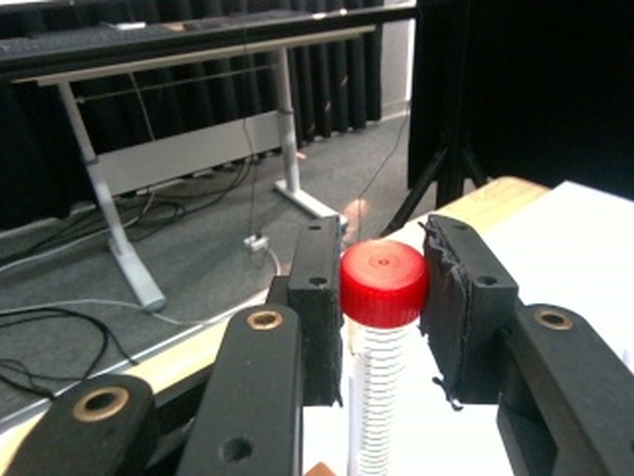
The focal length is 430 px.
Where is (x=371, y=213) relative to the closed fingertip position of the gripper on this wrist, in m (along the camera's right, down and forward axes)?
(0.216, -0.112, 1.707)

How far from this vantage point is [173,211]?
195.2cm

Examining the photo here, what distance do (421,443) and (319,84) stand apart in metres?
2.271

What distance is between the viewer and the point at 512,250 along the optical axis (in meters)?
0.488

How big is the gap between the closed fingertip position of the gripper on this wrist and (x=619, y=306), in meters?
0.405

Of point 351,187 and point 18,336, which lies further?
point 351,187

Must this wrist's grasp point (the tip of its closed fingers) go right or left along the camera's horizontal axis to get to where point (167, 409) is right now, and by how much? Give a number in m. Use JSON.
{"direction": "left", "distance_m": 0.040}

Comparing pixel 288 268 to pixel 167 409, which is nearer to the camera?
pixel 167 409

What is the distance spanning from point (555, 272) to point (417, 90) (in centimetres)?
112.0

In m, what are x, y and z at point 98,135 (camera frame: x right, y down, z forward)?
(-0.882, -0.413, 1.776)

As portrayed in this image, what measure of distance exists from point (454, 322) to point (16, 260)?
199.1 cm

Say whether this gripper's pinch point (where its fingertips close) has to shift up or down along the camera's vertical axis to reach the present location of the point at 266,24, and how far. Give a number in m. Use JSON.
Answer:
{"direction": "up", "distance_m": 0.544}

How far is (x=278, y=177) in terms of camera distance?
7.150 feet

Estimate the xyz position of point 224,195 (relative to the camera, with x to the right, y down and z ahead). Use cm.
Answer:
(-43.2, -20.1, 205.7)

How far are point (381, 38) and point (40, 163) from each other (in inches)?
72.63

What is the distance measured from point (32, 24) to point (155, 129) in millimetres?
536

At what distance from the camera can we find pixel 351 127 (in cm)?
261.8

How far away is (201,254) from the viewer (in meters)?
1.658

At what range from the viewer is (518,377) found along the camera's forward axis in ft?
0.224

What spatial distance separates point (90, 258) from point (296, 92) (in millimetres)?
1277

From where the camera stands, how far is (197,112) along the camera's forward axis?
199.9cm

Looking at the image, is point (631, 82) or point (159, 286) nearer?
point (631, 82)

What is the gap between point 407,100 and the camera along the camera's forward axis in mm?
2854

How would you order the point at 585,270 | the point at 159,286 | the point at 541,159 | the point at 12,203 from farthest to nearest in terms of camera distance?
the point at 12,203 → the point at 159,286 → the point at 541,159 → the point at 585,270

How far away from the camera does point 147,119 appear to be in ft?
6.021

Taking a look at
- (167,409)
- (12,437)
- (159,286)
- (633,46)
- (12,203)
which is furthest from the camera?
(12,203)

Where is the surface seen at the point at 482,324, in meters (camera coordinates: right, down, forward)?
(0.029, 0.015, 0.074)
